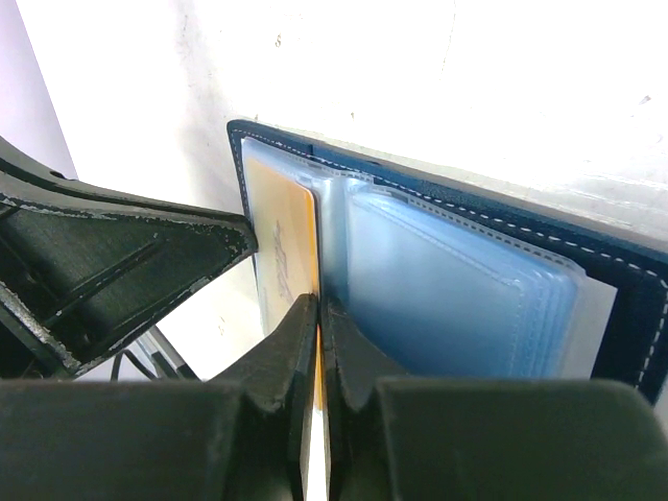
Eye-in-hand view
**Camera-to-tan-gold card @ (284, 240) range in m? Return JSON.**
{"result_m": 0.157}

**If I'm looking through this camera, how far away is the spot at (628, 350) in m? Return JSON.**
{"result_m": 0.082}

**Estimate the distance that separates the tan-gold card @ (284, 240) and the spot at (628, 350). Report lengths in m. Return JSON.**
{"result_m": 0.105}

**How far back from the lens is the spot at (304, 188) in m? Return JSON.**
{"result_m": 0.134}

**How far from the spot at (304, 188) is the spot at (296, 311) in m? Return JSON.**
{"result_m": 0.037}

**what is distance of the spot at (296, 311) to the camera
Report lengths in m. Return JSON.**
{"result_m": 0.123}

